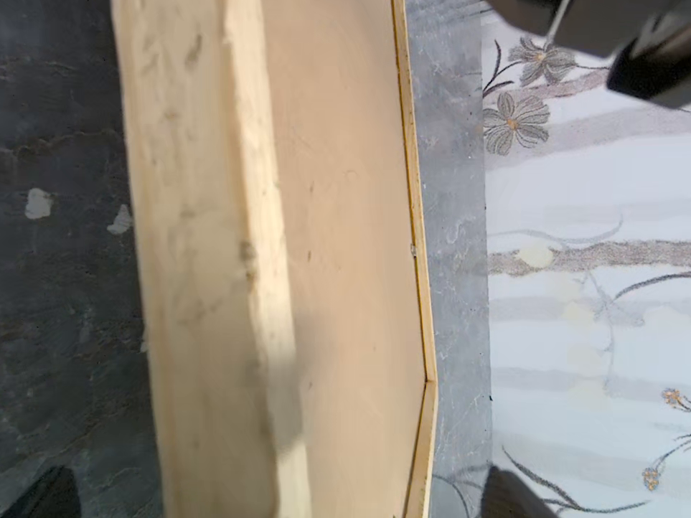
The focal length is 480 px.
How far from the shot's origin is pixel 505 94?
82.0cm

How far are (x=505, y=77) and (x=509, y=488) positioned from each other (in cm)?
83.4

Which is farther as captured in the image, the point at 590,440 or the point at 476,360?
the point at 590,440

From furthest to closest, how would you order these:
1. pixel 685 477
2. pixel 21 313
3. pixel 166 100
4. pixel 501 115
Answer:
pixel 501 115
pixel 685 477
pixel 21 313
pixel 166 100

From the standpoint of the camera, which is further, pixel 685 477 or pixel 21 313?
pixel 685 477

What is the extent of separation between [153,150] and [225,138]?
0.01 meters

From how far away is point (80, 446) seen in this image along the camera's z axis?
14.3 cm

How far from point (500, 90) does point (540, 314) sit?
345mm

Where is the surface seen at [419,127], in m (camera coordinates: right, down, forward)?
(0.067, -0.117, 0.456)

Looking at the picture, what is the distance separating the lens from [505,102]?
2.686ft

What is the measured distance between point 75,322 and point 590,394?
2.403 feet

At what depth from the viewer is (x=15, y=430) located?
0.12m

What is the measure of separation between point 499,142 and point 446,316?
16.30 inches

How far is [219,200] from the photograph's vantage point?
0.06 metres

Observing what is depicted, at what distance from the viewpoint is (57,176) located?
0.14 metres

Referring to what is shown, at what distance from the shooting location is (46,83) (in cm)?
13.1

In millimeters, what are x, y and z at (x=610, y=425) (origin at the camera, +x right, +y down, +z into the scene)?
(346, 204, 715)

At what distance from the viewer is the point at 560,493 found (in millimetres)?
730

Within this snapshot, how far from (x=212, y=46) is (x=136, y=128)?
15mm

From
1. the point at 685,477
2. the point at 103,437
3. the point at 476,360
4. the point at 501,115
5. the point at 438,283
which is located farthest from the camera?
the point at 501,115

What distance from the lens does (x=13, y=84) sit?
0.403 ft

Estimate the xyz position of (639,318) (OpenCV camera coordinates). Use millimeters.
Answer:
(388, 70, 712)

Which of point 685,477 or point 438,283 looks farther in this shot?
point 685,477
